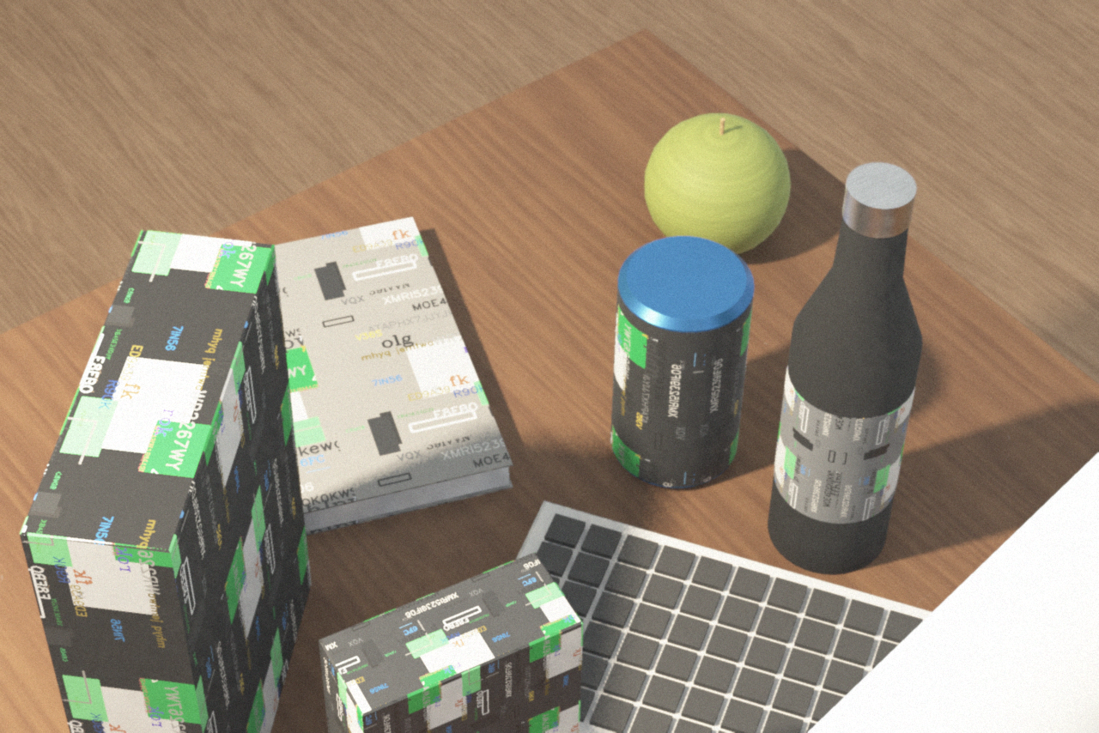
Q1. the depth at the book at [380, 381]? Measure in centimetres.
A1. 116.1 centimeters

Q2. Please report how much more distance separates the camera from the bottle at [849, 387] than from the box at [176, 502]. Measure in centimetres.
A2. 17.6 centimeters

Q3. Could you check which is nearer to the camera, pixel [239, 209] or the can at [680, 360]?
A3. the can at [680, 360]

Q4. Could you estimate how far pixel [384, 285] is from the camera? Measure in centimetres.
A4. 121.1 centimeters

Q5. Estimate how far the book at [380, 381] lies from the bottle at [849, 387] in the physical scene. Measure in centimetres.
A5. 27.5 centimeters

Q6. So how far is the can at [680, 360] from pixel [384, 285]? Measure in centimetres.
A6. 21.7 centimeters

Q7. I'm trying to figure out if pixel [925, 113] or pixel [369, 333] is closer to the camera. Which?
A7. pixel [369, 333]

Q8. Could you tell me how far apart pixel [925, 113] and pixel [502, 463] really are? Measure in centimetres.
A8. 160.7 centimeters

